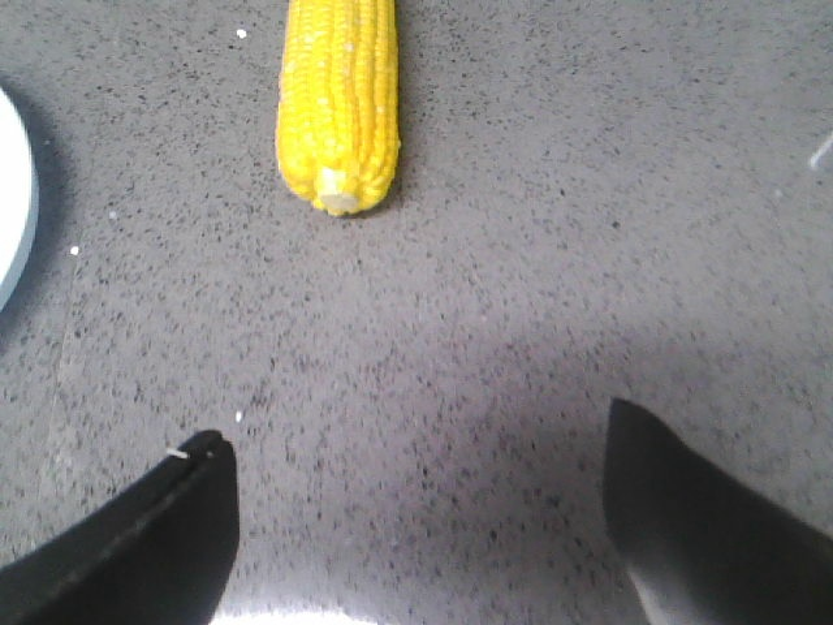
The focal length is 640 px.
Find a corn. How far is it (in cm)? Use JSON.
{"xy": [336, 142], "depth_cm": 25.0}
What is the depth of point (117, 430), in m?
0.259
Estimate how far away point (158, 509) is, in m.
0.086
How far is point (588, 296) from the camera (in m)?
0.274
